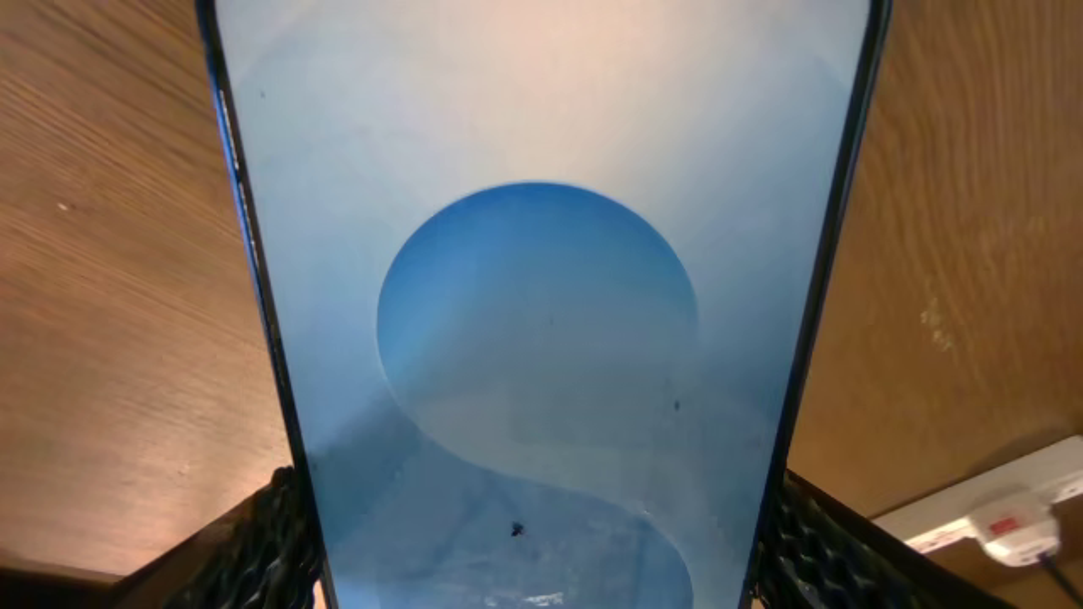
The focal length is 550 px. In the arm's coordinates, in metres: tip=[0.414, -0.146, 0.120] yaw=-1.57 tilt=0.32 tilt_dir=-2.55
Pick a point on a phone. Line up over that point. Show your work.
Phone: pixel (538, 171)
Spot straight below the gripper: (537, 499)
Gap right in the picture: about 0.002 m
Gap up in the picture: about 0.056 m
Picture right, in the arm's axes = (cos(yaw), sin(yaw)) = (cos(-1.57), sin(-1.57)) = (0.001, -1.000)
Picture up, in the arm's axes = (-sin(yaw), cos(yaw)) = (1.000, 0.001)
Move = gap right * picture right + gap up * picture up = 0.002 * (0.001, -1.000) + 0.056 * (1.000, 0.001) = (0.056, -0.002) m
New position = tip + move = (0.414, -0.146) + (0.056, -0.002) = (0.470, -0.148) m
Distance to move = sqrt(0.056^2 + (-0.002)^2) = 0.056 m
Lined up before moving (within 0.02 m)? 0.056 >= 0.02, so no
